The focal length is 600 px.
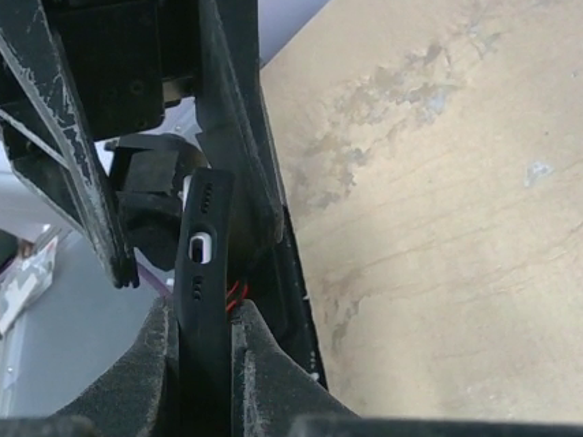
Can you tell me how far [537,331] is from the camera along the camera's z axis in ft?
1.071

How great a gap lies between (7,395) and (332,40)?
63.6cm

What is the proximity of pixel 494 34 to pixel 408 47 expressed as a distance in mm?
79

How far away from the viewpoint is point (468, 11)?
0.474m

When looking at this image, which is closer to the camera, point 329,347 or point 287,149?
point 329,347

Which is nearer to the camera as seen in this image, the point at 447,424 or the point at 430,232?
the point at 447,424

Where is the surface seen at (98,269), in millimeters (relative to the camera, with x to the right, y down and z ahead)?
(-249, 66, 742)

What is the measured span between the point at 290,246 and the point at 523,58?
8.50 inches

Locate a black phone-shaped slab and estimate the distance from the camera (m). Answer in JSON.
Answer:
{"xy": [204, 253], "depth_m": 0.137}

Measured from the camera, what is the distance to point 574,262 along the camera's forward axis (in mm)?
330

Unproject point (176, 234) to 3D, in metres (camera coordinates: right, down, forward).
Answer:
(-0.083, 0.011, 0.420)

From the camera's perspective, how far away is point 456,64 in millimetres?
458

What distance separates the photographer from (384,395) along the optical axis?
1.225 ft

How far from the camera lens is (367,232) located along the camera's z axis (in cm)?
44.6

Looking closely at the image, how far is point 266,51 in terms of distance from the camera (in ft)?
2.305

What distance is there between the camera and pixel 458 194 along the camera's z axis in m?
0.404

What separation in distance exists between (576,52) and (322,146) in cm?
20.7

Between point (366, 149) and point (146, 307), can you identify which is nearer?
point (366, 149)
